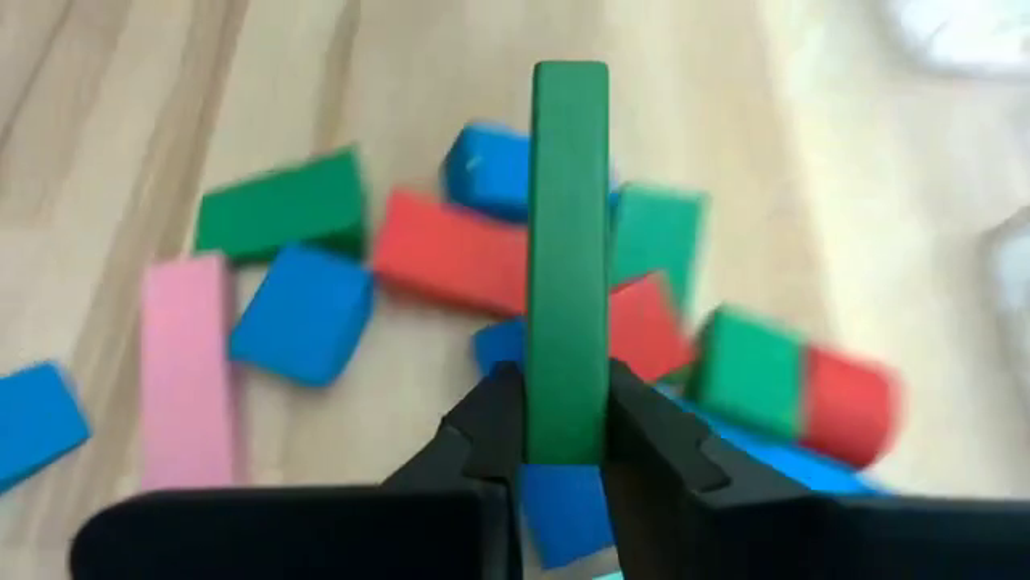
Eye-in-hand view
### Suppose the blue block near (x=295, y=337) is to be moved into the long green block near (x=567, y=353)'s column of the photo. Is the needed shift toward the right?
yes

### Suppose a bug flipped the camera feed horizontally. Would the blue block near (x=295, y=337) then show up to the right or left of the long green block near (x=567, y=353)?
right

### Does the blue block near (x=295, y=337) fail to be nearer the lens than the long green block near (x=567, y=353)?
yes

